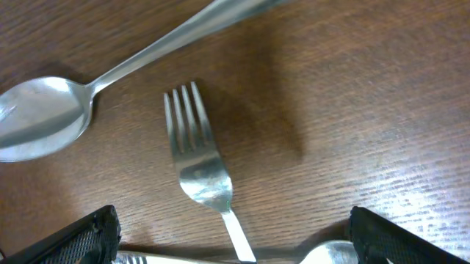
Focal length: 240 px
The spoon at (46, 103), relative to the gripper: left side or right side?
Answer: The spoon at (46, 103)? left.
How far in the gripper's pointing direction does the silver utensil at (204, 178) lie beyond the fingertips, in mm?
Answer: About 27 mm, forward only.
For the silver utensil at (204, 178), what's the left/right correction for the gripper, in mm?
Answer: Roughly 14 mm left for the silver utensil at (204, 178).
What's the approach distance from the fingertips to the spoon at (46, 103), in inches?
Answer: Looks like 2.0 in.
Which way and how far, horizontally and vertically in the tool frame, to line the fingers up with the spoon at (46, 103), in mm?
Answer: The sideways and vertical offset from the gripper's axis to the spoon at (46, 103) is 103 mm left and 31 mm up.
